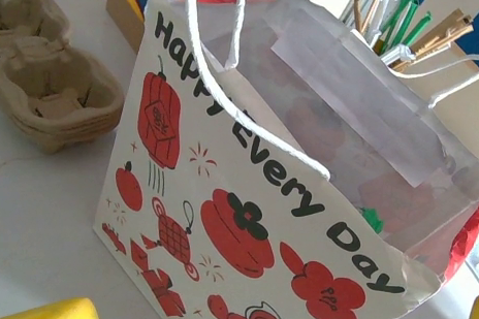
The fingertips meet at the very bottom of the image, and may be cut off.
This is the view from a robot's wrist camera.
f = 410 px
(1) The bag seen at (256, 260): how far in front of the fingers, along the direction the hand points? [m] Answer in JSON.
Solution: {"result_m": 0.116}
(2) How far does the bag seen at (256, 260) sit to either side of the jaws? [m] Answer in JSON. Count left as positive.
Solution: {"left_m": 0.014}
